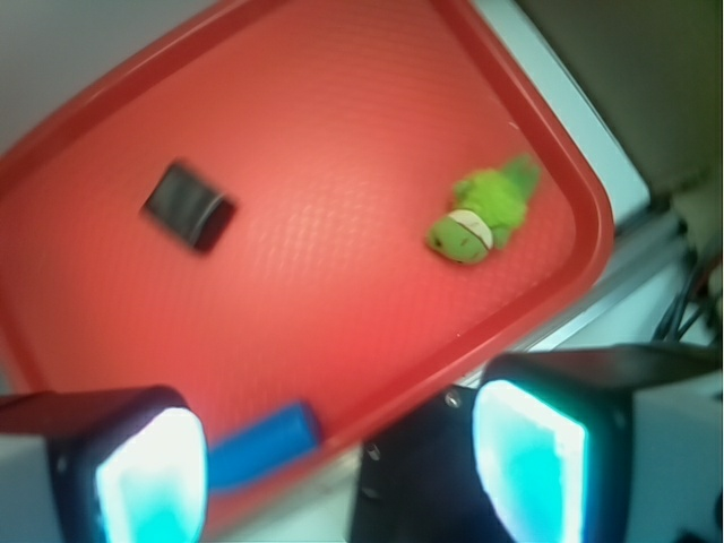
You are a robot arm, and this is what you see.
Would a 5.9cm slot accommodate the green animal at (491, 197) widthwise?
Yes
I'd like the real length of the green animal at (491, 197), please. Report lengths in centimetres. Number only.
7.3
Range to the green animal at (491, 197), in centimetres? Number only.
21.8
